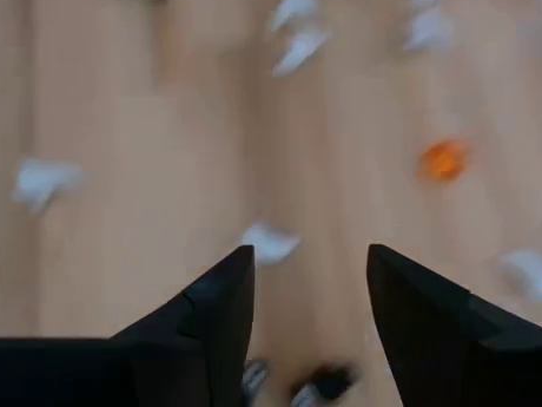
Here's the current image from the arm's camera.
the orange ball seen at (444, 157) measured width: 2.6 centimeters.
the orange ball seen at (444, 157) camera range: 22.1 centimeters.
